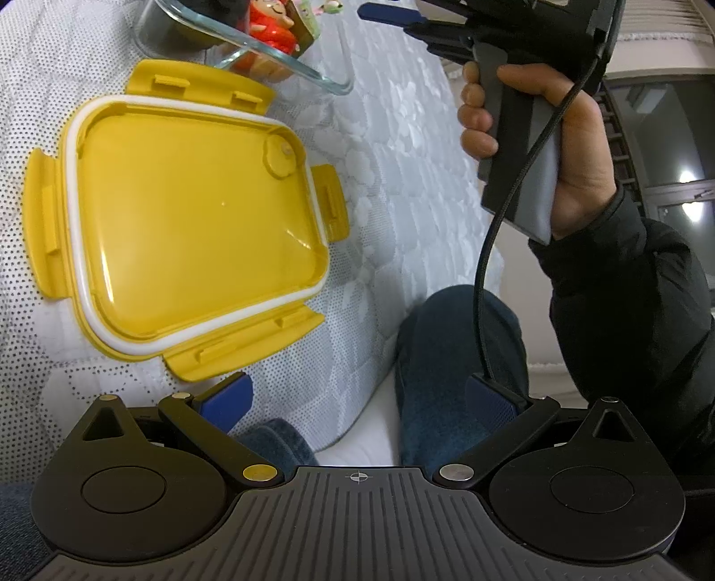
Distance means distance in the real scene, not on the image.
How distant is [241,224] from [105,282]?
0.09 m

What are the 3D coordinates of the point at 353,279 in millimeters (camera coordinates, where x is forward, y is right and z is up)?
(291, -4, 13)

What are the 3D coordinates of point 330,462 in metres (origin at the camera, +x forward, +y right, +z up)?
(0.234, -0.021, -0.129)

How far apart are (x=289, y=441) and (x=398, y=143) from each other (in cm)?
39.5

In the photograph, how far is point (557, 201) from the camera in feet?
0.53

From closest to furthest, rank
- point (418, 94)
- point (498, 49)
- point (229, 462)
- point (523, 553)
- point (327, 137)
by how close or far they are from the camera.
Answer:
point (523, 553) → point (229, 462) → point (498, 49) → point (327, 137) → point (418, 94)

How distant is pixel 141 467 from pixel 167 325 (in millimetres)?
103

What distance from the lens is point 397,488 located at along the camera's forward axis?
5.8 centimetres

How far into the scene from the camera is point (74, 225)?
0.333 feet

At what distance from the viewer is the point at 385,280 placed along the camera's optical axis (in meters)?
0.34

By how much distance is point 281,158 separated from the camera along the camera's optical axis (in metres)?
0.22

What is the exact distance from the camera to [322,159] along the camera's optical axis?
0.27 metres

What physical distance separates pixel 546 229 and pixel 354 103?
0.911 ft

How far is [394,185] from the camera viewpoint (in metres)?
0.39

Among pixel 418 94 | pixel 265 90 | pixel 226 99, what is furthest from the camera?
pixel 418 94

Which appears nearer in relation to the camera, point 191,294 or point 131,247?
point 131,247

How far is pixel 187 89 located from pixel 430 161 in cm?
44.5

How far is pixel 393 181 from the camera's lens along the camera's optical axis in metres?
0.39

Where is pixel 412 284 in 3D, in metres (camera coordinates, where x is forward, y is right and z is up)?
(0.392, 0.064, 0.012)

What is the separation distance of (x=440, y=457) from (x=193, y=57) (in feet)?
1.20

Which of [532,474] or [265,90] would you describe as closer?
[532,474]

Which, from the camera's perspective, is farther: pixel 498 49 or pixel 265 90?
pixel 265 90

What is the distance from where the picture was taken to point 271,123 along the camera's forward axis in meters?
0.21
